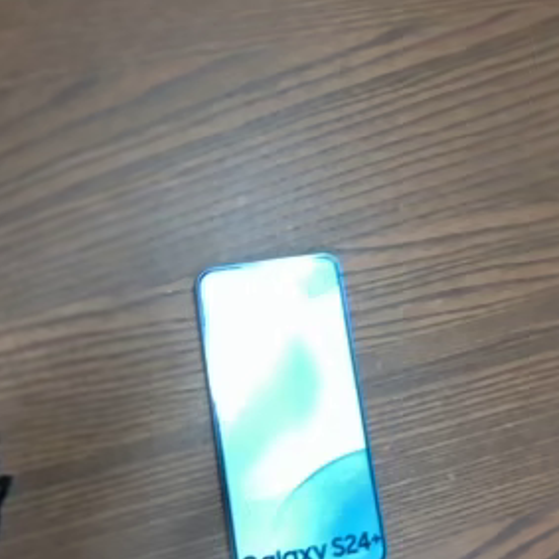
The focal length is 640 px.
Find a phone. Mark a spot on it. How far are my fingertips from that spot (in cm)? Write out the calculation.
Where the fingertips would meet: pixel (271, 467), depth: about 9.5 cm
Phone: pixel (283, 386), depth: about 32.6 cm
Ahead = object depth - fingertip depth = 32.6 - 9.5 = 23.1 cm
Right of the fingertips: about 0.4 cm
Down from the fingertips: about 4.0 cm
Distance = sqrt(ahead^2 + right^2 + down^2) = sqrt(23.1^2 + 0.4^2 + 4.0^2) = 23.4 cm
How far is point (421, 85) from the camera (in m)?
0.38
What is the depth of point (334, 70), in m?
0.37
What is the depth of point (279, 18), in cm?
37.2
